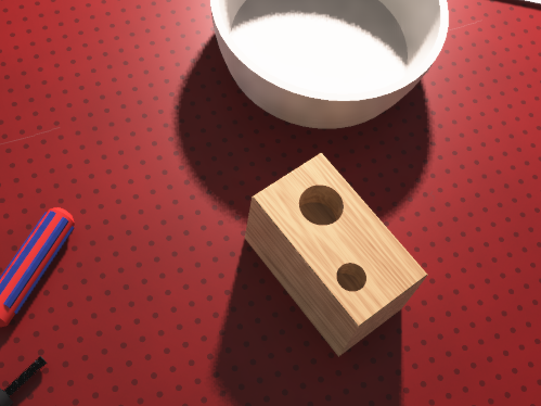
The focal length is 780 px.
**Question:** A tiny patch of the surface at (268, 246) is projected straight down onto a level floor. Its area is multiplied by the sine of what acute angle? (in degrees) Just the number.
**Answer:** 0

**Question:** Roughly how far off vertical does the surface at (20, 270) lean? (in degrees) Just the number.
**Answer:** 83

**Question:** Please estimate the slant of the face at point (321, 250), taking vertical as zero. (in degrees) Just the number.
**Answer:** 90

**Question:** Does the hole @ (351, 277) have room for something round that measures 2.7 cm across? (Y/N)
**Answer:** N

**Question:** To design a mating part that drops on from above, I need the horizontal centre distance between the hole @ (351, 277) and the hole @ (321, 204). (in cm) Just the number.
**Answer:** 4.2

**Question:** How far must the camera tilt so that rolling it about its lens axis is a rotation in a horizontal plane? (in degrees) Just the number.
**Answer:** 27

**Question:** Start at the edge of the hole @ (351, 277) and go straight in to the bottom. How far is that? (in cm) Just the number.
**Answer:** 1.5

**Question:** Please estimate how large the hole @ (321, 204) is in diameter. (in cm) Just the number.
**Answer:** 2.4

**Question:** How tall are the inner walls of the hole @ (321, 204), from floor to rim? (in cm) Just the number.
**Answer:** 2.1

